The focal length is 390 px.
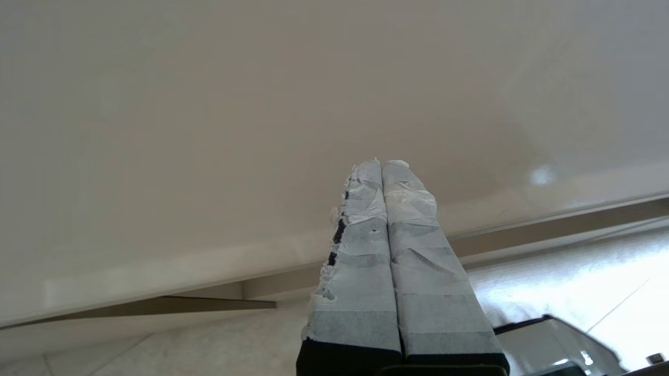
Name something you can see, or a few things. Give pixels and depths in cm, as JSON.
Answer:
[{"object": "bare counter", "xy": [204, 97], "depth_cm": 20.9}]

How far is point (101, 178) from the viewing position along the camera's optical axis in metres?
0.195

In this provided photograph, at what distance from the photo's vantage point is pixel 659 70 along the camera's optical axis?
0.690 ft

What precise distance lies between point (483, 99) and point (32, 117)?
0.236 m

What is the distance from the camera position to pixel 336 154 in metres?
0.200

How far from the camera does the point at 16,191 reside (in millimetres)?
193

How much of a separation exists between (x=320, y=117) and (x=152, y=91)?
0.091m

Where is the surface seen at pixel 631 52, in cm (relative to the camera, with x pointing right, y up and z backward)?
(16.8, 7.7, -21.4)

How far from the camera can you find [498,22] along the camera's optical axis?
0.223 m

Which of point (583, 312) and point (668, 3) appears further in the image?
point (583, 312)

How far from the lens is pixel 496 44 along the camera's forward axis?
0.218m

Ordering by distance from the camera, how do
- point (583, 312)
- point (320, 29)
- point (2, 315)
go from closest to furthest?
point (2, 315), point (320, 29), point (583, 312)

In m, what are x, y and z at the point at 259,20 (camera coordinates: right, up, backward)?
(-0.042, 0.096, -0.225)

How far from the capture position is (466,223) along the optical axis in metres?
0.186

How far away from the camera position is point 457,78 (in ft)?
0.692

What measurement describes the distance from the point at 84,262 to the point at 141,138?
6.5 cm

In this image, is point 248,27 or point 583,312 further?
point 583,312

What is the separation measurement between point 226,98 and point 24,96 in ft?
0.348
